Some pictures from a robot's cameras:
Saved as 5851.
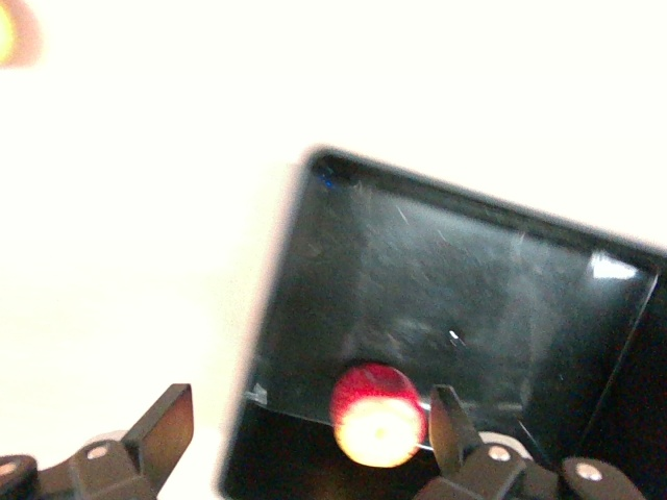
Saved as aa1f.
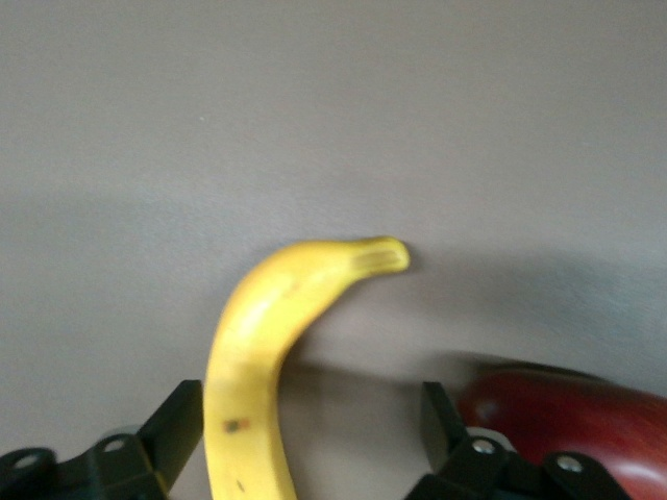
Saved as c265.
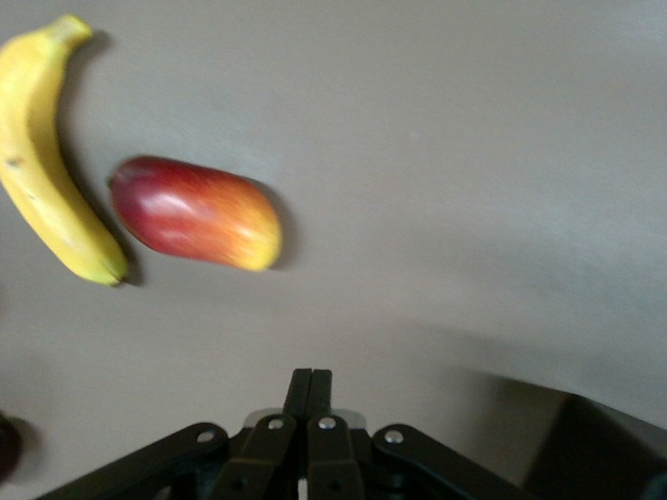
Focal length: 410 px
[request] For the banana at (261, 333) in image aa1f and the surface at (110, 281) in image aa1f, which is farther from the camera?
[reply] The surface at (110, 281) in image aa1f
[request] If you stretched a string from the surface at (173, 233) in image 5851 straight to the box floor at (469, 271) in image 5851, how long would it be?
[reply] 9.6 inches
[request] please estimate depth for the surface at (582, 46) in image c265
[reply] 10.5 inches
